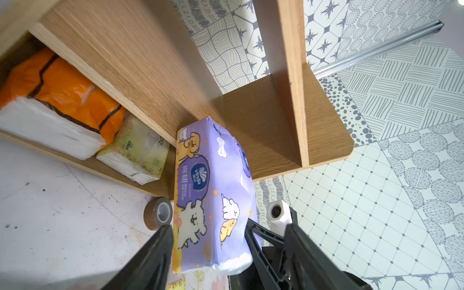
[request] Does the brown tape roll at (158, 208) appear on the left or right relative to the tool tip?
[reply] left
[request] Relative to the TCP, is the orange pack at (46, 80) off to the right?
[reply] no
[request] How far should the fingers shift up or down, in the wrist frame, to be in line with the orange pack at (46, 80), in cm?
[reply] up by 6.5cm
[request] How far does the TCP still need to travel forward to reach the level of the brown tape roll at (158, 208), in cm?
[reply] 17.7cm
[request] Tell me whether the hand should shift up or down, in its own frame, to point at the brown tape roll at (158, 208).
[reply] down
